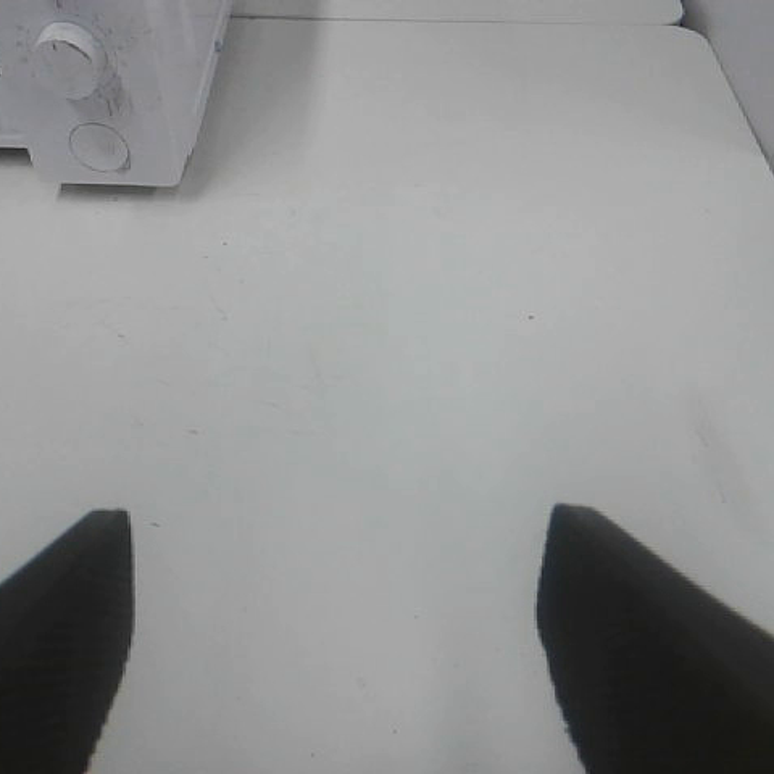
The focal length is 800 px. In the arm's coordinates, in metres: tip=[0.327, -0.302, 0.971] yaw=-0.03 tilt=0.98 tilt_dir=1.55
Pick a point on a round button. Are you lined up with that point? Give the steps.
Round button: pixel (70, 60)
Where the gripper would land if lowered straight down: below the picture
Gap right in the picture ≈ -0.139 m
Gap up in the picture ≈ 0.339 m
Picture right, in the arm's axes = (cos(yaw), sin(yaw)) = (cos(-0.03), sin(-0.03)) = (1.000, -0.030)
Picture up, in the arm's axes = (-sin(yaw), cos(yaw)) = (0.030, 1.000)
Move = gap right * picture right + gap up * picture up = -0.139 * (1.000, -0.030) + 0.339 * (0.030, 1.000) = (-0.129, 0.343) m
Target = tip + move = (0.327, -0.302) + (-0.129, 0.343) = (0.198, 0.041) m
Length of the move = sqrt((-0.129)^2 + 0.343^2) = 0.366 m
Lined up (within 0.02 m)? 0.366 >= 0.02, so no
